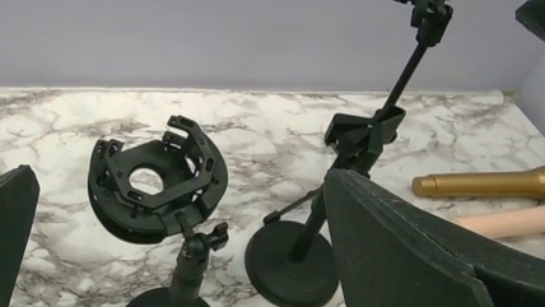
State the lateral offset of the round-base stand at (301, 285) with respect to the gripper tips.
(1) 11 cm to the right
(2) 11 cm to the left

1

State the lateral offset of the tripod stand at (290, 260) with respect to the gripper tips.
(1) 10 cm to the right
(2) 10 cm to the left

1

If the hand keeps moving straight where it points, how far until the fingertips are level with the round-base stand at (301, 285)?
(1) 6 cm
(2) 13 cm

2

If the end effector travels 7 cm straight along where it's pointed, does it stop short of the tripod stand at (290, 260)?
(1) Yes
(2) No

1

